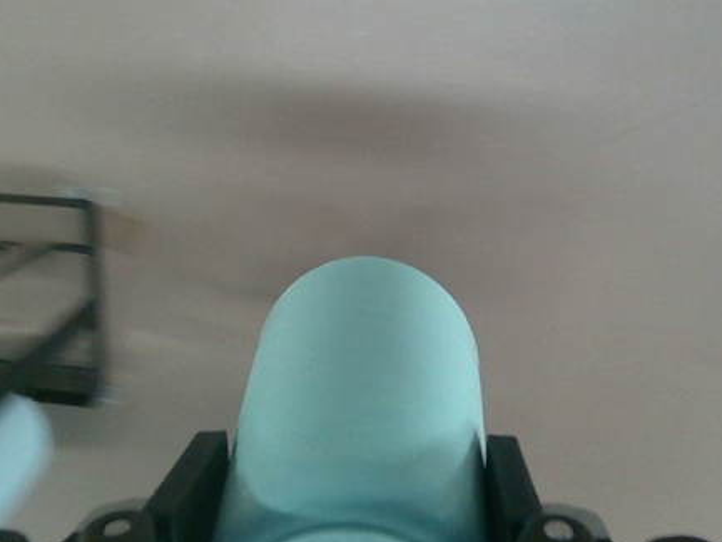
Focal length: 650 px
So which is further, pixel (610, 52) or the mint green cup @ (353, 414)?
Pixel (610, 52), it's more distant.

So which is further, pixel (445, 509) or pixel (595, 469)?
Pixel (595, 469), it's more distant.

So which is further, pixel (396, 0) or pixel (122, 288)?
Pixel (122, 288), it's more distant.

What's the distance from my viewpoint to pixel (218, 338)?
About 413 millimetres from the camera.

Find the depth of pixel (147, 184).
378 millimetres, roughly.

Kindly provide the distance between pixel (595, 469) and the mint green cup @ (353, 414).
It comes to 352 millimetres.

